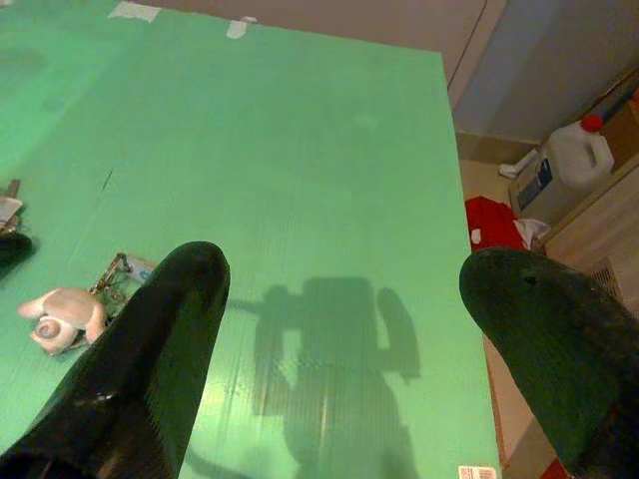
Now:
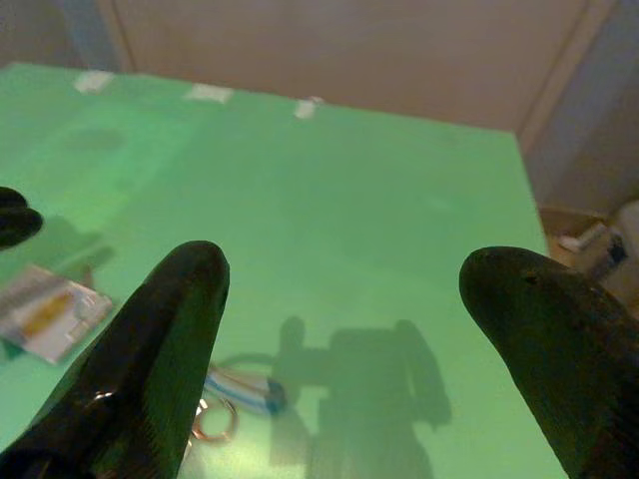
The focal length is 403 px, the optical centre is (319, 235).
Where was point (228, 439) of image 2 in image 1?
hidden
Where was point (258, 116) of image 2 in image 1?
[188, 36]
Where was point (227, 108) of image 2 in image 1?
[155, 28]
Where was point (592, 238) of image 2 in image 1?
[526, 164]
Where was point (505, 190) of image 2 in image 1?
[427, 106]
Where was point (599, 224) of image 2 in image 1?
[533, 150]
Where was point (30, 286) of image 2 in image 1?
out of view
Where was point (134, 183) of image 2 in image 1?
[61, 103]
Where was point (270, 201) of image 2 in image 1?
[202, 118]
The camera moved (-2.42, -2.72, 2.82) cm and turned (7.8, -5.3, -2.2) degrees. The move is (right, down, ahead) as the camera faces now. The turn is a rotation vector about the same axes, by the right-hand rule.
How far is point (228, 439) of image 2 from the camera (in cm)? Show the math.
Match in image 1: hidden, so can't triangulate
Depth ≈ 21.2 cm
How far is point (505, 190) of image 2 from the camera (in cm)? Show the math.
Match in image 1: (427, 106)
Lens distortion: small
Corrected for the turn = (427, 106) rotated by (-7.8, 5.3, 2.2) degrees = (468, 166)
Shift in x = 468 − 505 = -37 px
Pixels from centre = 468 − 319 = 149 px
Depth = (focal length × move right − pixels from centre × move ahead) / shift = (403 × (-2.42) − 149 × 2.82) / (-37) = (-975.26 − 420.18) / (-37) = -1395.44 / (-37) = 37.7 cm
